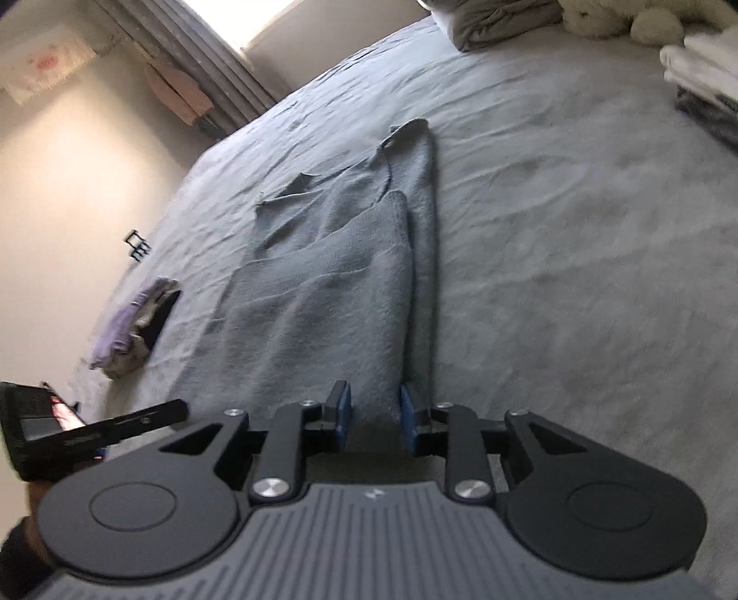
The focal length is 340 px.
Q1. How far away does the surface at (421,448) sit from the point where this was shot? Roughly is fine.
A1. 4 inches

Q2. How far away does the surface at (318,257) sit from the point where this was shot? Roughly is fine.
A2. 11 inches

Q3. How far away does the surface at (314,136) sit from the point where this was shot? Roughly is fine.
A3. 24 inches

